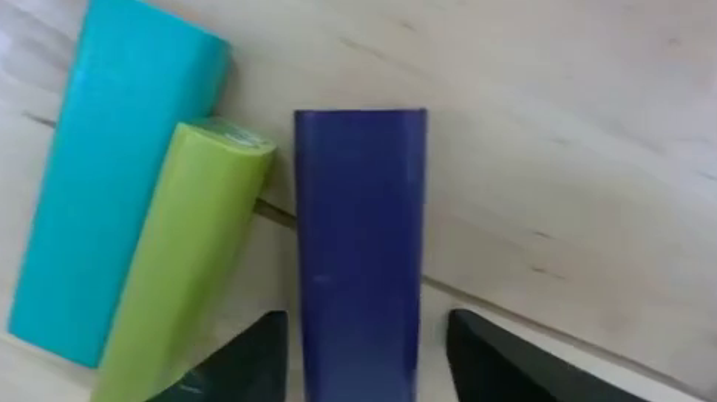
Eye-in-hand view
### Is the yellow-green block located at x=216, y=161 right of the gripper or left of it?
left

